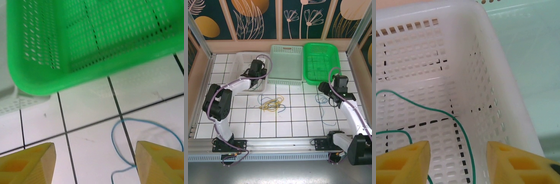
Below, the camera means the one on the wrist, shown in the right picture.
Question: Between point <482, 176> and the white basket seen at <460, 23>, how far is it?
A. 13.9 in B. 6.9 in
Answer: B. 6.9 in

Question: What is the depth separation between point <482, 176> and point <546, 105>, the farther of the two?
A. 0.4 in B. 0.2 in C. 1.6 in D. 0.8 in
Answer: C. 1.6 in

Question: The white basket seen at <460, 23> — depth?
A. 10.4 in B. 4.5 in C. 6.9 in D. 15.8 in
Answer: C. 6.9 in

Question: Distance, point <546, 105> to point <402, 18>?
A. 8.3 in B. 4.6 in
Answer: A. 8.3 in

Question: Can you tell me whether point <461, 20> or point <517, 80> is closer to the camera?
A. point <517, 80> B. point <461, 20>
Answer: B. point <461, 20>

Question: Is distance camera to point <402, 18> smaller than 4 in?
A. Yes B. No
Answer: B. No

